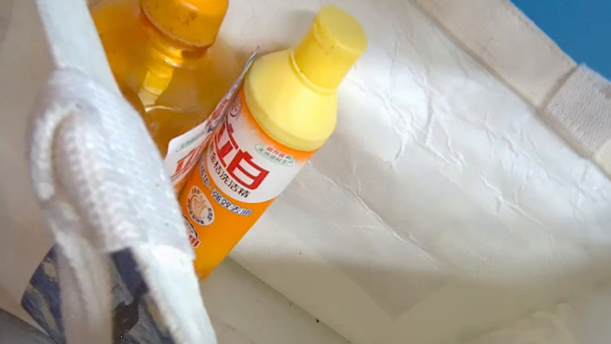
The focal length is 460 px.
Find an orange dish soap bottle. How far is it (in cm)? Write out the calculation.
Location: (280, 118)
Edges: (225, 116), (303, 164)
Size in pixels = sqrt((303 - 225)^2 + (164 - 116)^2) = 92 px
Physical size ≈ 4.9 cm
Depth = focal length * physical size / size in pixels = 460 * 4.9 / 92 = 24.5 cm
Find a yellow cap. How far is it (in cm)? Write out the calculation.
Location: (334, 44)
Edges: (307, 33), (352, 66)
Size in pixels = sqrt((352 - 307)^2 + (66 - 33)^2) = 56 px
Physical size ≈ 2.6 cm
Depth = focal length * physical size / size in pixels = 460 * 2.6 / 56 = 21.4 cm
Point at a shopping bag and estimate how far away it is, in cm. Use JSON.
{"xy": [496, 287], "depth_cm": 32.3}
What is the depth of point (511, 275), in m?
0.308
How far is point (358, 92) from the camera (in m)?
0.263
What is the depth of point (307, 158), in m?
0.251
